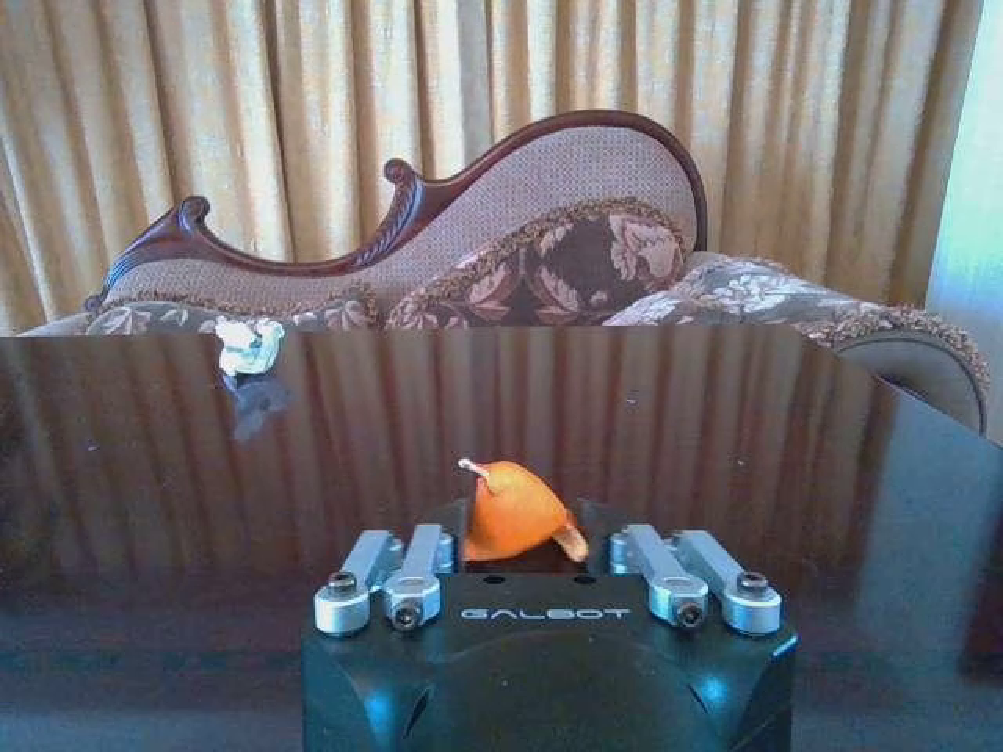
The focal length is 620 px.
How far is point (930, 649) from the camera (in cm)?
17.3
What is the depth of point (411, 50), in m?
1.962
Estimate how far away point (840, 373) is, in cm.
39.5
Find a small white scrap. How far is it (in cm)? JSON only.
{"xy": [248, 340], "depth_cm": 40.3}
